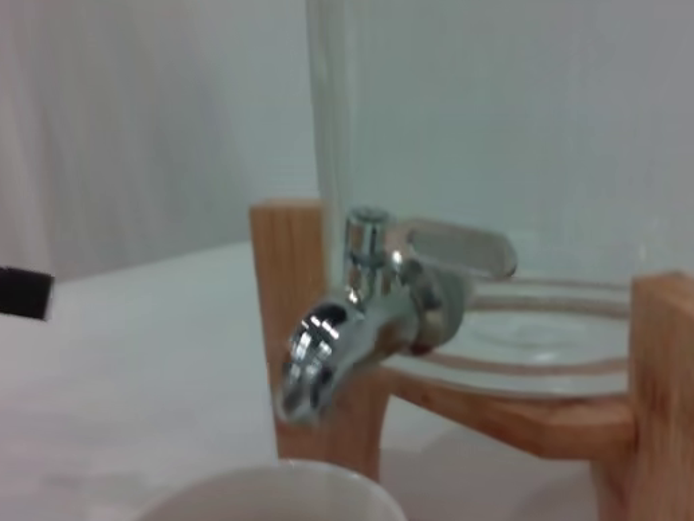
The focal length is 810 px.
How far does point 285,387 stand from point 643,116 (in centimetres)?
12.3

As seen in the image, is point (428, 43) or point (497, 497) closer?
point (428, 43)

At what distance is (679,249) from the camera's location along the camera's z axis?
0.768 ft

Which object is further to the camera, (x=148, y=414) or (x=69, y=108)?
(x=69, y=108)

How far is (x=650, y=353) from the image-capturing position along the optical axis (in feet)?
0.71

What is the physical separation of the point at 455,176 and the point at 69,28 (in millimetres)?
694

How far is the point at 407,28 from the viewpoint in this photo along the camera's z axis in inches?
8.59

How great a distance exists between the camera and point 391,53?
222 millimetres

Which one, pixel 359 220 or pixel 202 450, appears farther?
pixel 202 450

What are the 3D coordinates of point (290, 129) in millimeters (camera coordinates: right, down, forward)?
(-46, -106, 658)

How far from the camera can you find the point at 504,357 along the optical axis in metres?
0.25

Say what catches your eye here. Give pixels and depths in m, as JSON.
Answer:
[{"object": "faucet", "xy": [367, 297], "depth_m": 0.231}]

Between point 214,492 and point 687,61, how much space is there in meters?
0.19

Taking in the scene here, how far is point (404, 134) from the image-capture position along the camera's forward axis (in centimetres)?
22.8

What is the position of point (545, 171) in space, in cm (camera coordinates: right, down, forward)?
(5.6, -2.5, 22.7)

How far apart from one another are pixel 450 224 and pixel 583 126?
45 mm

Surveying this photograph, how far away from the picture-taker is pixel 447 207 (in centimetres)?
23.4

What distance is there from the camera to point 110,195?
855 millimetres
